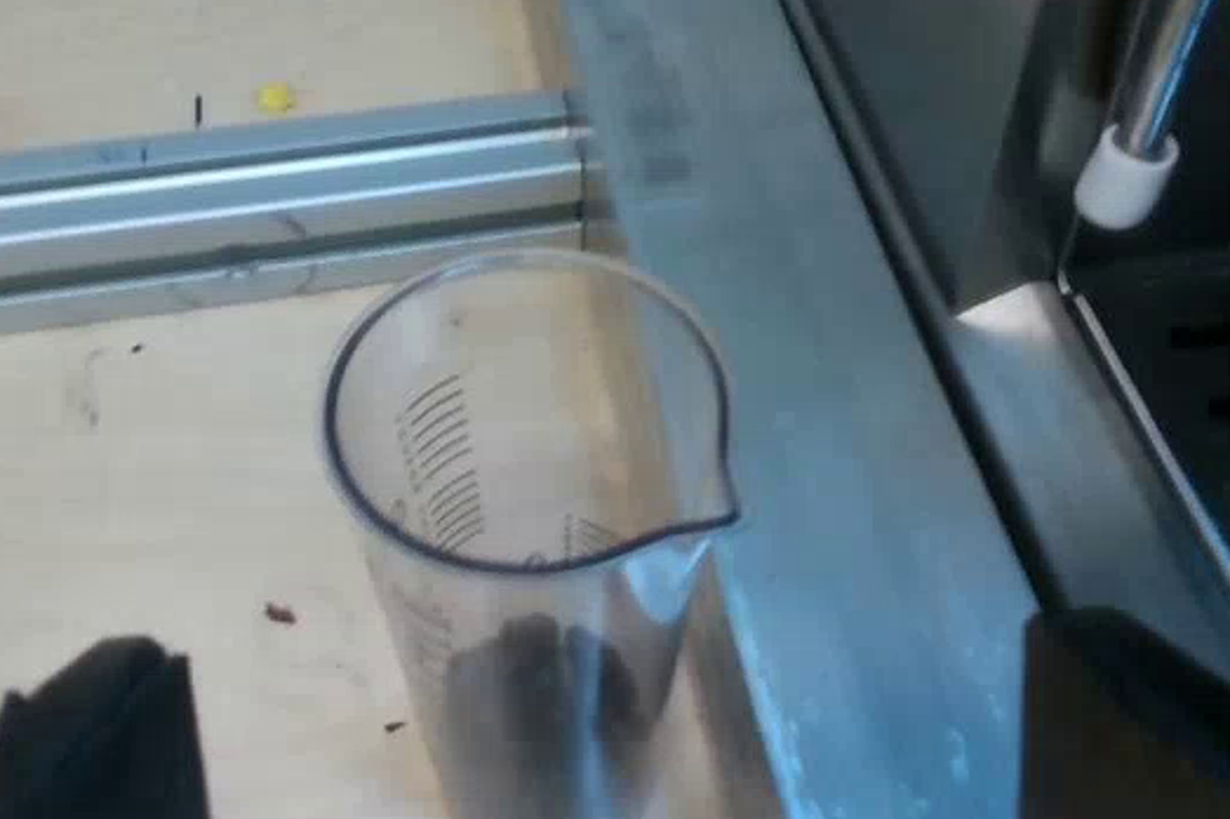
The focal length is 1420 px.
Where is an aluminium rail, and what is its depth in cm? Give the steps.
Position in the image: (175, 196)
Edge pixels: (180, 134), (202, 307)
Span in pixels = sqrt((202 - 180)**2 + (307 - 134)**2) = 174 px
Real span ~ 4.0 cm
Distance = focal length * real span / span in pixels = 1420 * 4.0 / 174 = 32.6 cm
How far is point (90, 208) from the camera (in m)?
0.32
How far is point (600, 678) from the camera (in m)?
0.20
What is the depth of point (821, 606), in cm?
23.2
